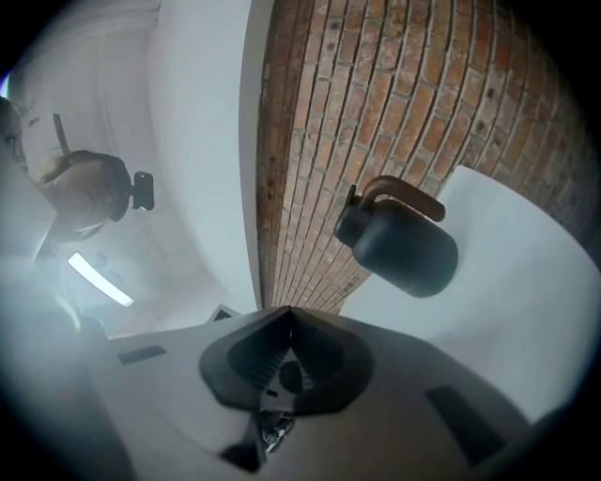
what's the real distance the spot at pixel (406, 230) to the spot at pixel (197, 311)
1: 550.9cm
2: 314.7cm
2
At what distance from the camera does the spot at pixel (398, 139) appear?
1: 60.3cm
2: 29.0cm
3: 14.0cm
2
How distant is the spot at pixel (387, 323) from the spot at pixel (228, 149)?
1: 37.2cm
2: 77.6cm
2
how much behind the spot at pixel (406, 230) is the spot at pixel (387, 323)
1: 5.9cm
2: 9.8cm
2
How far do you reckon the spot at pixel (285, 256) is from the spot at pixel (398, 139)?
1: 82.8cm
2: 38.5cm
3: 383.4cm
4: 178.2cm
1
For the spot at pixel (228, 149) and the spot at pixel (285, 256), whose distance to the camera is larger?
1: the spot at pixel (228, 149)
2: the spot at pixel (285, 256)
2
